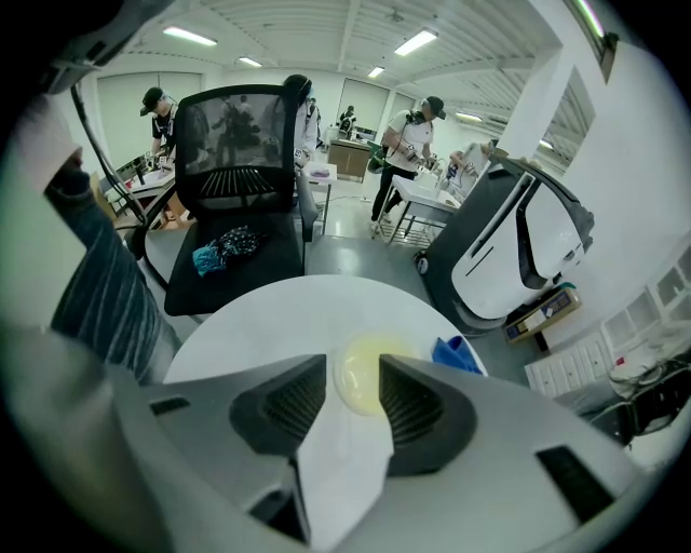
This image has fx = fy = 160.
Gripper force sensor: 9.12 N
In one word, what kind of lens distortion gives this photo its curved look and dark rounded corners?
Fisheye
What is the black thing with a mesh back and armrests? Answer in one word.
Chair
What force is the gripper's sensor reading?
The gripper's force sensor reads 9.12 N.
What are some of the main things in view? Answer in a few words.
Gripper, round white table, office chair, people, desks, ceiling lights
Which is more close to camera, point (393, 156) or the black office chair at (239, 162)?
the black office chair at (239, 162)
